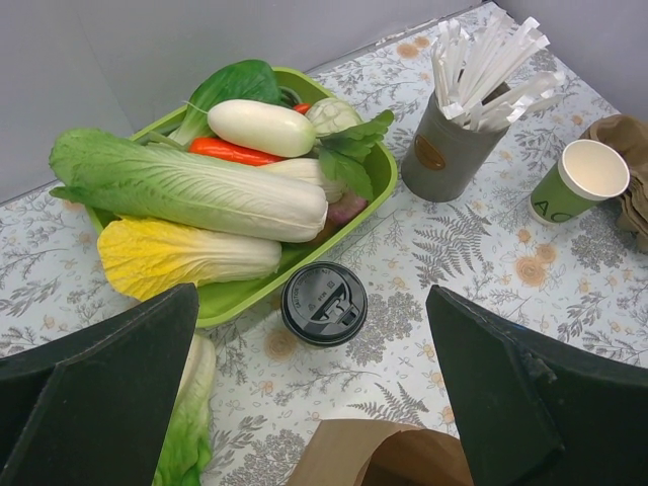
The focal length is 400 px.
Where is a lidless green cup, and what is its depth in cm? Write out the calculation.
Pixel: (590, 174)
Edge pixels: (561, 155), (587, 208)
Apparent size = √((587 − 561)² + (208 − 155)²) = 59 px
Physical size ≈ 7.8 cm
Distance = focal length × physical size / apparent size = 400 × 7.8 / 59 = 52.9 cm
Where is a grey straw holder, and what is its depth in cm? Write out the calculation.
Pixel: (447, 154)
Edge pixels: (413, 138), (478, 169)
Apparent size = √((478 − 413)² + (169 − 138)²) = 72 px
Physical size ≈ 9.6 cm
Distance = focal length × physical size / apparent size = 400 × 9.6 / 72 = 53.3 cm
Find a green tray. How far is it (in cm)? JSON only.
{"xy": [224, 301], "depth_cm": 49.8}
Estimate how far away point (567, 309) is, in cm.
54.2
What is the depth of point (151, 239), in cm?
41.3
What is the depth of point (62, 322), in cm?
48.9
